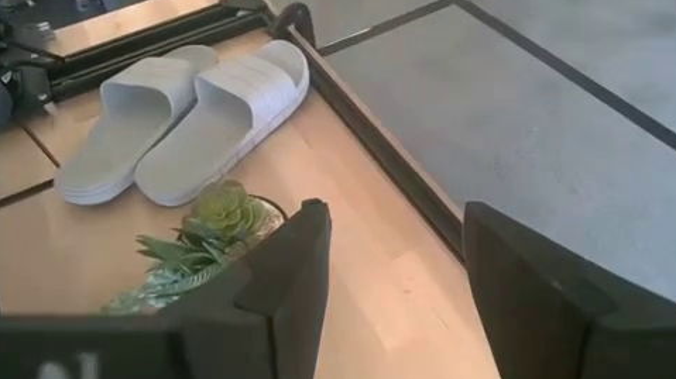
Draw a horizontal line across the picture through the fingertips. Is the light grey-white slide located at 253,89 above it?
Yes.
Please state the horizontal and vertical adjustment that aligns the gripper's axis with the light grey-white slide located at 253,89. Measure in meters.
Left 0.129 meters / down 0.060 meters.
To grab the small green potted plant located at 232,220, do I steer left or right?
Left.
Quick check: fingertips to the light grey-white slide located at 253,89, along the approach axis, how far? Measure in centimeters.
41.6 centimeters.
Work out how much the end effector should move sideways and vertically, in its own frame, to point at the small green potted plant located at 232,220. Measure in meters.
Left 0.115 meters / down 0.131 meters.
